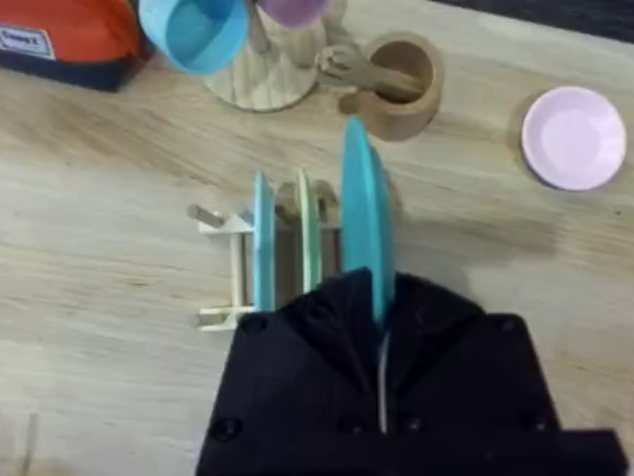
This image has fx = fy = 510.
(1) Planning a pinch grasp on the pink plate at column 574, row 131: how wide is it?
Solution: approximately 8 centimetres
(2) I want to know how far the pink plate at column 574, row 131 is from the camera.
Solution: approximately 39 centimetres
